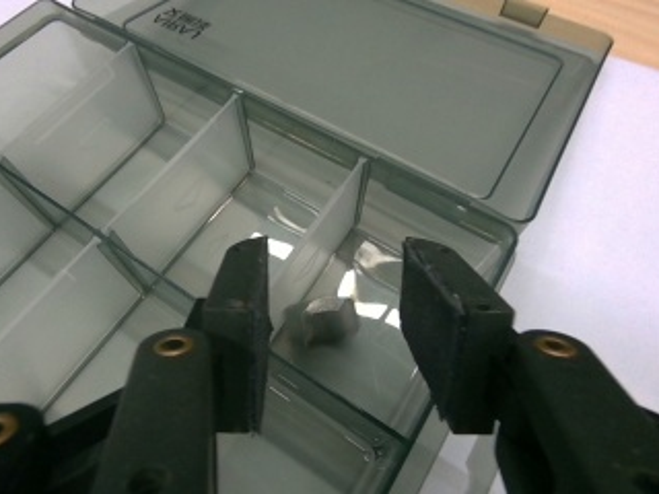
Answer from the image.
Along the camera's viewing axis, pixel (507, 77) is 8 inches out.
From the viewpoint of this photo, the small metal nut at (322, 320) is 5 inches away.
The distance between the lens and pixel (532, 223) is 7 inches.
